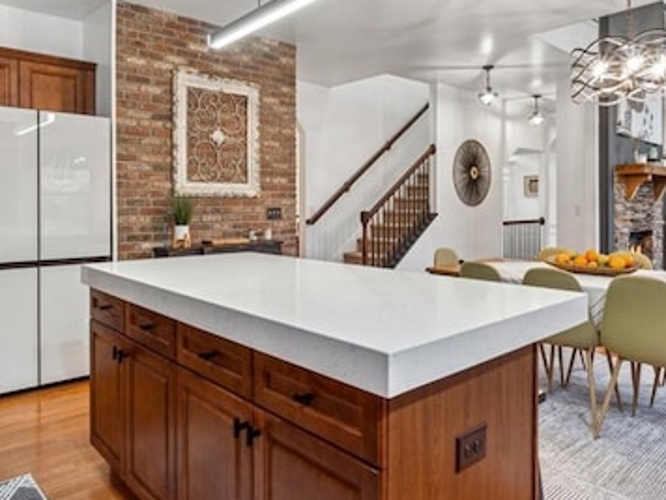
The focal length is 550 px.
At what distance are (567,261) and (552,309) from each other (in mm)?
2422

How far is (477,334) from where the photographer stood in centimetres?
126

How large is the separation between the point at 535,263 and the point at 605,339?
1111 millimetres

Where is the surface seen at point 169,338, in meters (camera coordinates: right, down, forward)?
(-0.57, 0.30, 1.92)

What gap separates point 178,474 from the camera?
190 centimetres

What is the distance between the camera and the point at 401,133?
8162 millimetres

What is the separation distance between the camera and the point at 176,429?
1894mm

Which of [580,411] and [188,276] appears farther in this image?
[580,411]

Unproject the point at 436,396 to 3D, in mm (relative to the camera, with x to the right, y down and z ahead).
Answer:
(231, 322, 1237)

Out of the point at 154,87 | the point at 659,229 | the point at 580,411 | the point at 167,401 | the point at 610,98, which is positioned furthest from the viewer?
the point at 659,229

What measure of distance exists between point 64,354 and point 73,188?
118cm

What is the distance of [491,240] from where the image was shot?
7.94 meters

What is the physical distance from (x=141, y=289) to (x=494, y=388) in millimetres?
1293

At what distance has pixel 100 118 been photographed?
390cm

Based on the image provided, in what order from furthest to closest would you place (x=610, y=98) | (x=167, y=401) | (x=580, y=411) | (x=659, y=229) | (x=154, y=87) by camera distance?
(x=659, y=229) > (x=610, y=98) > (x=154, y=87) > (x=580, y=411) > (x=167, y=401)

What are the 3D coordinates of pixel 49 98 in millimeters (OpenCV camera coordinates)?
(-2133, -1147, 4049)

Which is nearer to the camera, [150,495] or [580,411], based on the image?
[150,495]

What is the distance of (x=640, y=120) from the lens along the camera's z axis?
6776mm

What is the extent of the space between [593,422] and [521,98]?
20.2 ft

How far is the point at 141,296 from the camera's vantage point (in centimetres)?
202

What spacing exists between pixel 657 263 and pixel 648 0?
4598 millimetres

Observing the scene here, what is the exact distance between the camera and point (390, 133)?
8230mm

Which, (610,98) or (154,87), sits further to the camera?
(610,98)
